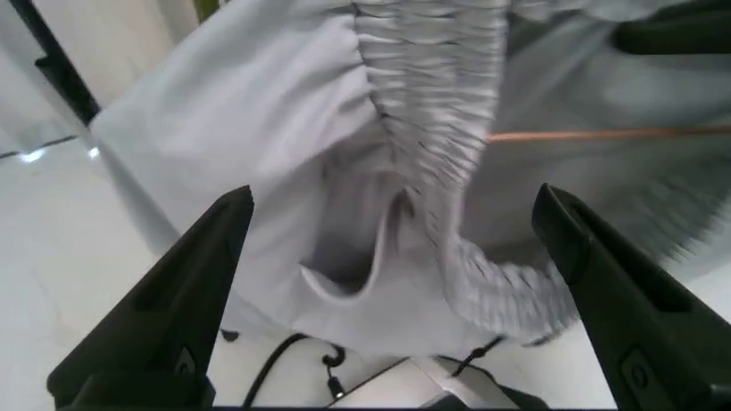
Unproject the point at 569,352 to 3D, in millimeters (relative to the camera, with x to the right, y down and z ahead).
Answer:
(590, 415, 1058)

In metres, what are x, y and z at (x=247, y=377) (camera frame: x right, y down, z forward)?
(-0.307, 0.448, 0.977)

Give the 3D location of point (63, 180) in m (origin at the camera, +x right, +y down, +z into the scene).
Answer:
(-1.046, -0.094, 1.279)

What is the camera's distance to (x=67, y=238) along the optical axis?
1163 mm

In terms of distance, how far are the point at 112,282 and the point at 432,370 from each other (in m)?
0.956

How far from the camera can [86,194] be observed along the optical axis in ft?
4.127

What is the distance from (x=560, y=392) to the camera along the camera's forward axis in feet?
3.313

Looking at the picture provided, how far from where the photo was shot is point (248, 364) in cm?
99.5

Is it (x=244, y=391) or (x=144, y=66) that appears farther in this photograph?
(x=144, y=66)

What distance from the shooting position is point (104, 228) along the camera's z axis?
3.908 ft

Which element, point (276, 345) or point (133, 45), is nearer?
point (276, 345)

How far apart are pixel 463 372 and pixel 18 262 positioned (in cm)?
130.7

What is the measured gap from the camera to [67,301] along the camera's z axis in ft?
3.463

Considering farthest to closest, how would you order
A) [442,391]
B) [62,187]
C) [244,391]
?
[62,187] → [244,391] → [442,391]

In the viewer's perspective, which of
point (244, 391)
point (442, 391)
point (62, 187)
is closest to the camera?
point (442, 391)

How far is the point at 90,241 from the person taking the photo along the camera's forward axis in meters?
1.165

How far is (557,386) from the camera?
3.334ft

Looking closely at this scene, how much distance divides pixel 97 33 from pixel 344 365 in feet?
4.264

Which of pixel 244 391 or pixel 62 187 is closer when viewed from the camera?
pixel 244 391

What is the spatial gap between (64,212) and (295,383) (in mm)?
952

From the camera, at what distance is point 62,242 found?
1.155 metres

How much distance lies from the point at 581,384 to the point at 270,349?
0.868 metres

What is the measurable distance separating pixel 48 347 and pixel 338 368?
78.0 centimetres
